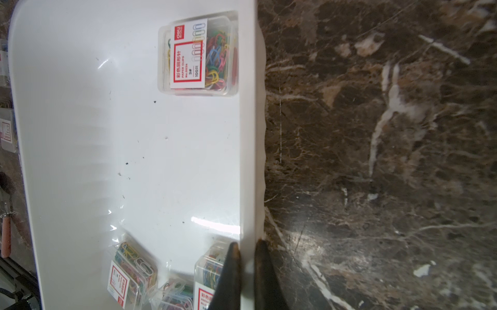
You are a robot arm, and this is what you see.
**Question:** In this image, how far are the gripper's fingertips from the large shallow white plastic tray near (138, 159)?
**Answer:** 154 millimetres.

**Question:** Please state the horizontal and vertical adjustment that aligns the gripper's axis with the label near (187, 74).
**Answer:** 50 millimetres to the left and 79 millimetres up.

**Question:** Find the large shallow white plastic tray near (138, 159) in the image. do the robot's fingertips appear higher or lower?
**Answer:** Lower.

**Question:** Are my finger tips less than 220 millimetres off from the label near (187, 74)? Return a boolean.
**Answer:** True

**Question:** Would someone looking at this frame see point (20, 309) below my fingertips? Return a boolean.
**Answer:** True.

